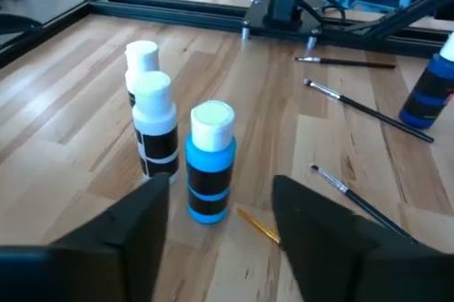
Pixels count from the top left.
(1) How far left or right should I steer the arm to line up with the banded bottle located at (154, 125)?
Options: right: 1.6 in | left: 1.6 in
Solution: left: 1.6 in
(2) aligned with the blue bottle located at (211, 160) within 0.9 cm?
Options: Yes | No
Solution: No
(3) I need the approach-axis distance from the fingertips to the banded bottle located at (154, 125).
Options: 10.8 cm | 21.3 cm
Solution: 10.8 cm
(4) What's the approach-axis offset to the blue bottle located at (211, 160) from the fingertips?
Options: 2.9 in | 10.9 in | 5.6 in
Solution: 2.9 in
